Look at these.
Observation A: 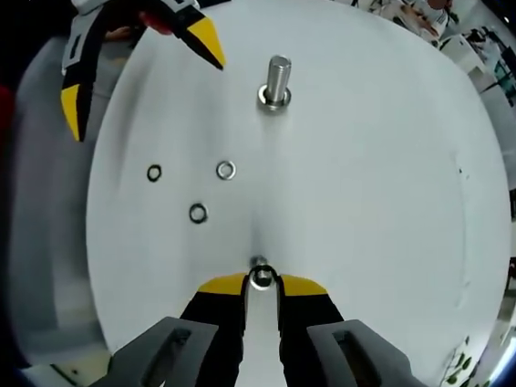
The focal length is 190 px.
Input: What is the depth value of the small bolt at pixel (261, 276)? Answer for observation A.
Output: 12.9 centimeters
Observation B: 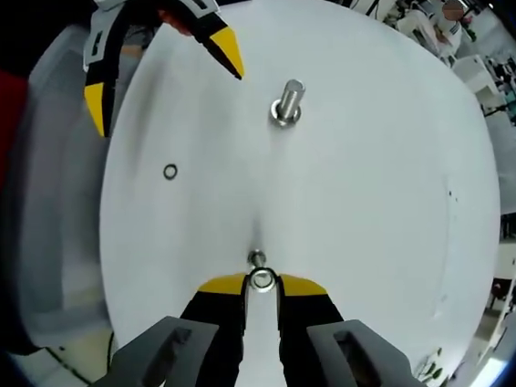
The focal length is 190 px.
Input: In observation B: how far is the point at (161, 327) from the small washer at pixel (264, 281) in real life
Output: 8.7 centimeters
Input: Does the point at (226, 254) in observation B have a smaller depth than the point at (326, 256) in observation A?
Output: no
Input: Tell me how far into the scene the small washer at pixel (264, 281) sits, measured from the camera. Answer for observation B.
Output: 12.7 centimeters
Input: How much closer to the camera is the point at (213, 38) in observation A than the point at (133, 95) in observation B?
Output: 10.6 centimeters
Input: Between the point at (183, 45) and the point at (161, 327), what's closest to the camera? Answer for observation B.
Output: the point at (161, 327)
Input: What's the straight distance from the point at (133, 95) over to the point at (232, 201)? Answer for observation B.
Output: 22.4 centimeters
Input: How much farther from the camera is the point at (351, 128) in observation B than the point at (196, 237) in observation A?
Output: 6.0 centimeters
